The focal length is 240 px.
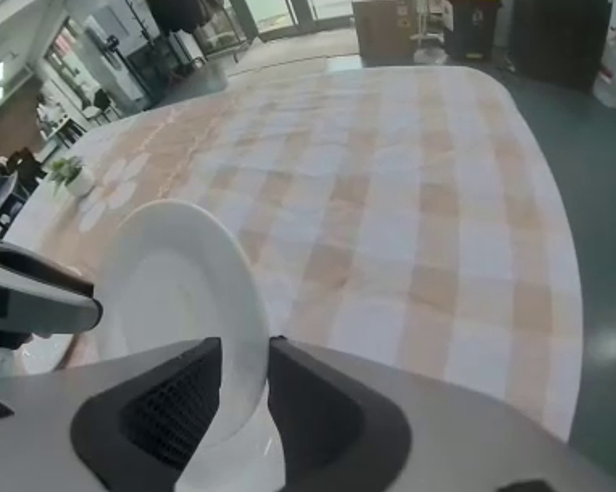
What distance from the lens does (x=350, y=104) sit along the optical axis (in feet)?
0.886

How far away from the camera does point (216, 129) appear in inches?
12.46

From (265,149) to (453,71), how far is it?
0.910ft

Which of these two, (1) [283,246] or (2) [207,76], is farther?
(2) [207,76]

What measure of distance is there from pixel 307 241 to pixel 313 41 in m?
3.089

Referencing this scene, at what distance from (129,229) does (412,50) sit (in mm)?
2404

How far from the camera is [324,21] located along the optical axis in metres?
2.214

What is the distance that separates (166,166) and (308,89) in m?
0.242

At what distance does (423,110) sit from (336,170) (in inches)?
5.03

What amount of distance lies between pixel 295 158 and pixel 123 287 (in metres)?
0.198

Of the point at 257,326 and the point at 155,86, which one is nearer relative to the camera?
the point at 257,326

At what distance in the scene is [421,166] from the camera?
0.202 m

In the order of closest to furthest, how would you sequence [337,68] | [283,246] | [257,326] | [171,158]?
[257,326], [283,246], [171,158], [337,68]

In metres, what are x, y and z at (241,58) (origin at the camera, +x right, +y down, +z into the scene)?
(-0.754, -2.398, 2.468)

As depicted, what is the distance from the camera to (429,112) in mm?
234

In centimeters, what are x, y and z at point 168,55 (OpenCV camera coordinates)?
(-190.4, -277.3, 246.0)

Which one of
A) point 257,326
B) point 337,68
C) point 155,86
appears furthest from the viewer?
point 155,86

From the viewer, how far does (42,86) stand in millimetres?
2562

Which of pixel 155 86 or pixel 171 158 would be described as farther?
pixel 155 86

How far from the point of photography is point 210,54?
283.1 cm

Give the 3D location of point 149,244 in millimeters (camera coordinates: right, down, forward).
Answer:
(-93, 1, 124)

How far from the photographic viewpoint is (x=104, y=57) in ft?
6.986

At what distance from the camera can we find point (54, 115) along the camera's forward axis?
262.9 cm
